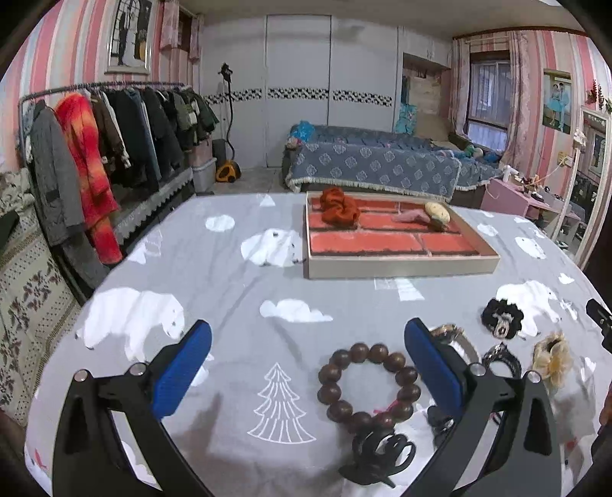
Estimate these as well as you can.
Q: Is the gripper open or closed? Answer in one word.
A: Open
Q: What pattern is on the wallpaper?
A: The wallpaper has pink, red and white vertical stripes.
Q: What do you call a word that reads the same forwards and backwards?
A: A palindrome
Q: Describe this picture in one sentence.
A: A gripper with blue pads reaches over a grey printed table holding hair accessories and a shallow box, in a bedroom with a clothes rack and a bed.
Q: The orange scrunchie near column 339, row 209 nearer to the lens than the bear-print counter near column 230, row 268? (yes/no)
A: no
